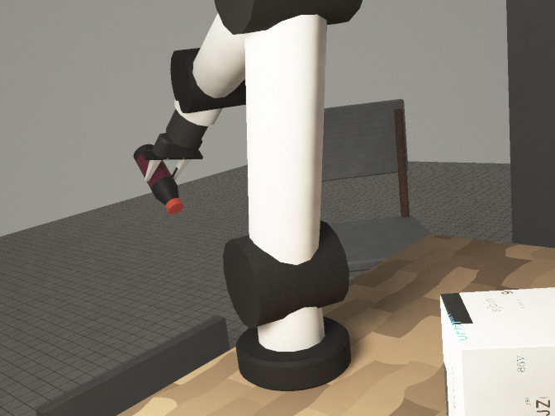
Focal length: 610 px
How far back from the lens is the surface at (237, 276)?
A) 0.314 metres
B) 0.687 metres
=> B)
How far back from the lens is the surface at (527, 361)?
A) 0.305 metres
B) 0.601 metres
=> A)
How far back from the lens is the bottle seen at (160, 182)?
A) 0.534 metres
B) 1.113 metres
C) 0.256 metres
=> B)
